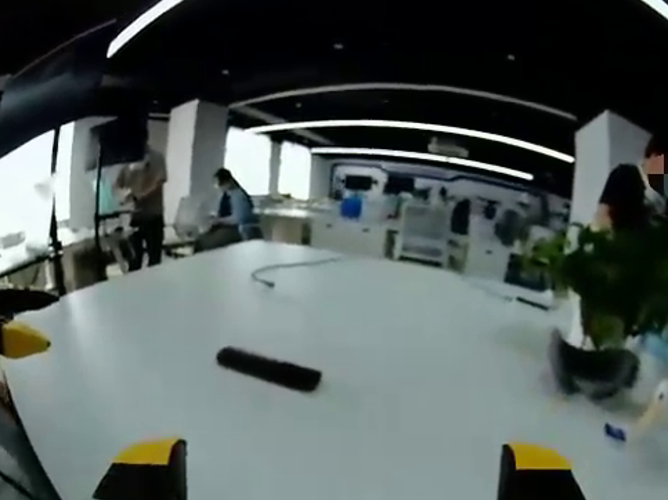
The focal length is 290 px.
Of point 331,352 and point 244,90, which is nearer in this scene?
point 331,352

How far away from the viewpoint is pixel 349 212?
3.60 m

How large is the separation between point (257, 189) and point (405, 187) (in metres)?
2.86

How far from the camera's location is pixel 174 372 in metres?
0.33

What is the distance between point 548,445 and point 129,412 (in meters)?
0.50

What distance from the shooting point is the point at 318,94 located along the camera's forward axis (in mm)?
4068

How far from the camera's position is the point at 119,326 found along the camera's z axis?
16.82 inches

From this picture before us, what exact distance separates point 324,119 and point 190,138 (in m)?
2.59

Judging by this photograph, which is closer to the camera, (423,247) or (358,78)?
(423,247)

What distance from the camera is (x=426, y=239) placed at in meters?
2.57

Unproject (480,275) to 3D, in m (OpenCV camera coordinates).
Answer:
(1.367, 0.196, 2.498)

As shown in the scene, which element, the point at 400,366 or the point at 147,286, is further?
the point at 147,286

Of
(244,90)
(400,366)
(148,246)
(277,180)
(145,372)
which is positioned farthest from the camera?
(277,180)

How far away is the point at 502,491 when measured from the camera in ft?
0.18

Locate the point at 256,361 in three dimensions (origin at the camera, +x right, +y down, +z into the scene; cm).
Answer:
(-10.5, 14.6, 36.2)

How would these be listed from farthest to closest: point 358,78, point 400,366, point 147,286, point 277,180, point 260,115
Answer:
point 277,180 → point 260,115 → point 358,78 → point 147,286 → point 400,366

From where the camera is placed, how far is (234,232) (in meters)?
2.81

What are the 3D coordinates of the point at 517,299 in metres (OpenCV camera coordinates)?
(0.591, 0.133, 0.801)

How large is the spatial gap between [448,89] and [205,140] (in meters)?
3.35

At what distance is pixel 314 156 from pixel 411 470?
20.619ft

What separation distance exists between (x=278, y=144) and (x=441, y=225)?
441.5cm

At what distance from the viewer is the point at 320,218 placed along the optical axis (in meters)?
3.06

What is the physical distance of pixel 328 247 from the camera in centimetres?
303.0
